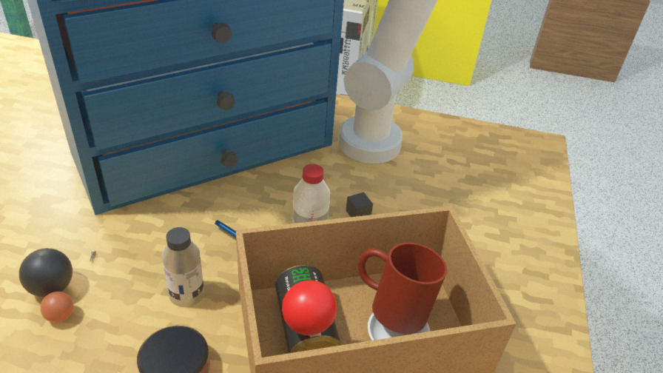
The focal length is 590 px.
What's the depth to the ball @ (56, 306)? Roughly 75.7 centimeters.
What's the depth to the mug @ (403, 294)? Roughly 73.0 centimeters.
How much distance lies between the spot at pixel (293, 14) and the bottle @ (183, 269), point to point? Roughly 40.3 centimeters.
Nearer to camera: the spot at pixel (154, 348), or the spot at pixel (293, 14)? The spot at pixel (154, 348).
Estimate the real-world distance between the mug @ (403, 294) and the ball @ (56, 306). Roughly 44.2 centimeters.
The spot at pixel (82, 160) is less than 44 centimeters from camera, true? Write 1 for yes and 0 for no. 0
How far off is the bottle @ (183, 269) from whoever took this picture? Roughly 76.1 centimeters.
